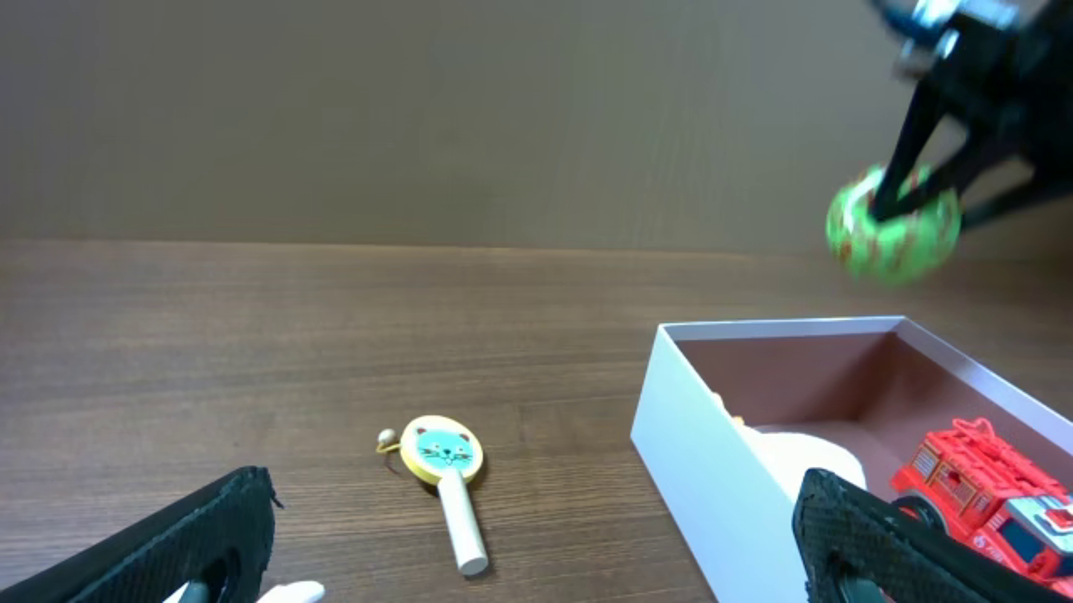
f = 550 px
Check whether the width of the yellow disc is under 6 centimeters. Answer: yes
